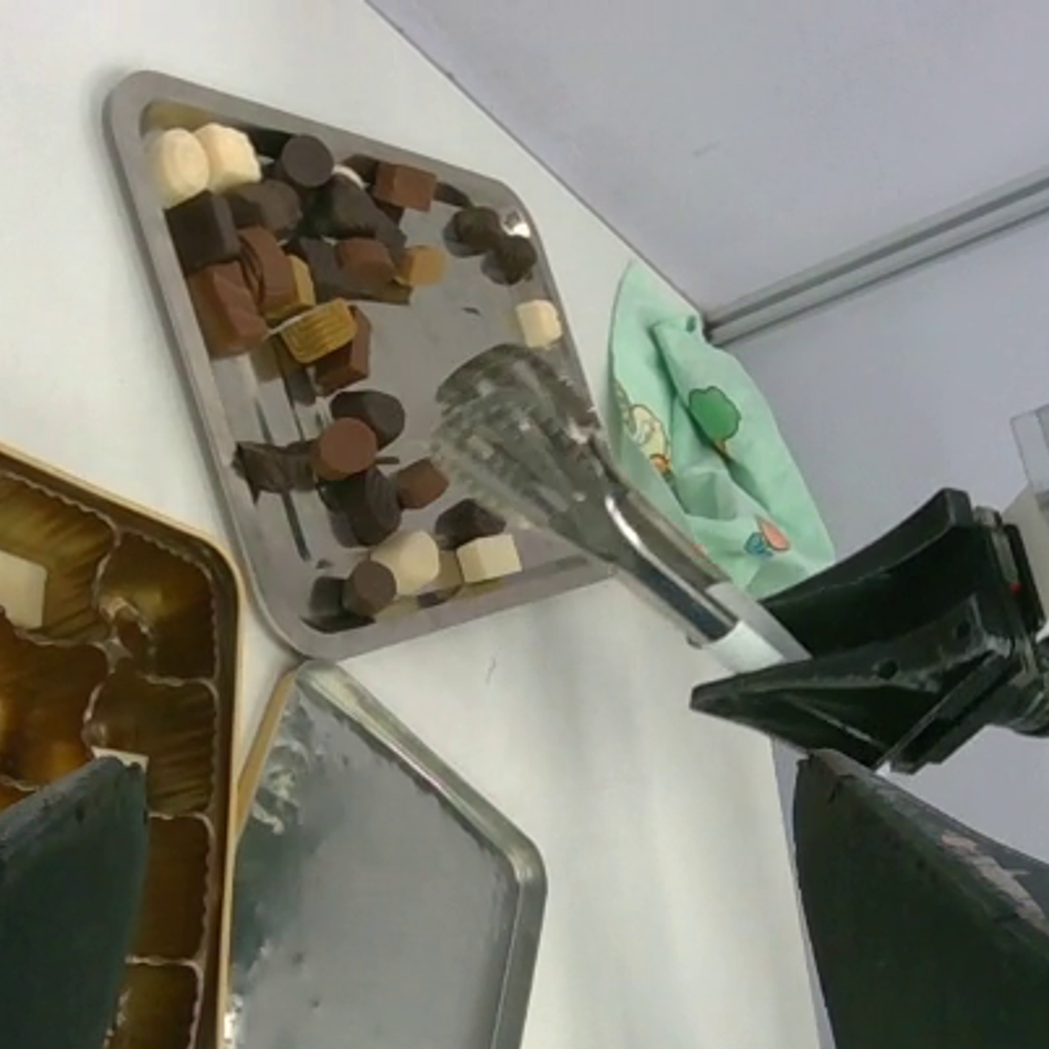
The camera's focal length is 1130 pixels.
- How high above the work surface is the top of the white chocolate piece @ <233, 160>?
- 1.8 cm.
